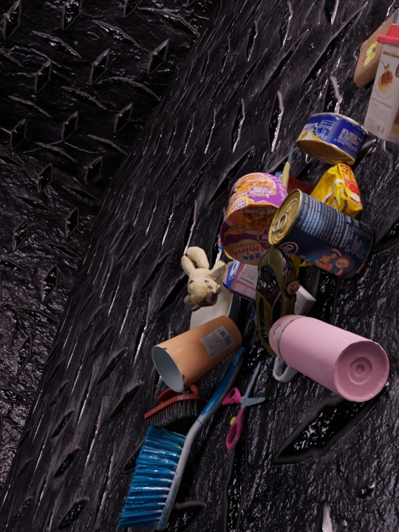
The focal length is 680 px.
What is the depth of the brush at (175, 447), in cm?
103.5
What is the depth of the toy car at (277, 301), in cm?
88.8
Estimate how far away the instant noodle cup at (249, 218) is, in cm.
96.6
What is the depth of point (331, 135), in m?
0.975
